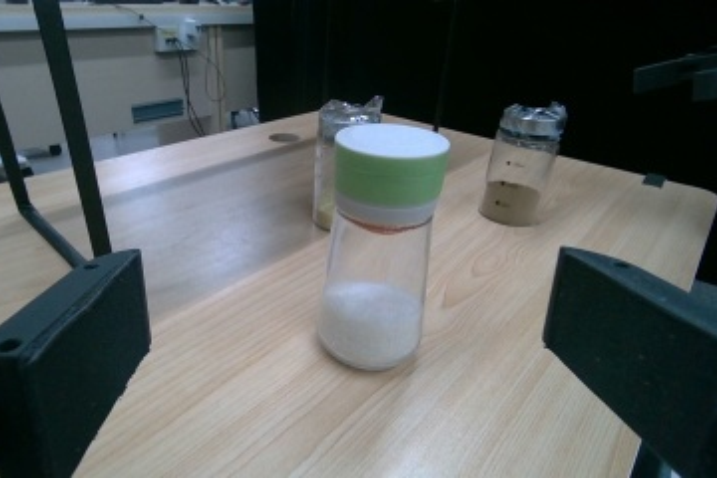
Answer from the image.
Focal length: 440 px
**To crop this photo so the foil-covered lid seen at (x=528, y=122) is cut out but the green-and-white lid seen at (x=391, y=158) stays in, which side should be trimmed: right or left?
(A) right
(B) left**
(A) right

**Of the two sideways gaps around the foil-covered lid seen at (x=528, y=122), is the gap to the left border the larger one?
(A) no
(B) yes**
(B) yes

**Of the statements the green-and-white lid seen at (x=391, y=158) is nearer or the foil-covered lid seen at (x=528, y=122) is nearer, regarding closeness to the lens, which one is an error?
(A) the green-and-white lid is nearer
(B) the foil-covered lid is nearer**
(B) the foil-covered lid is nearer

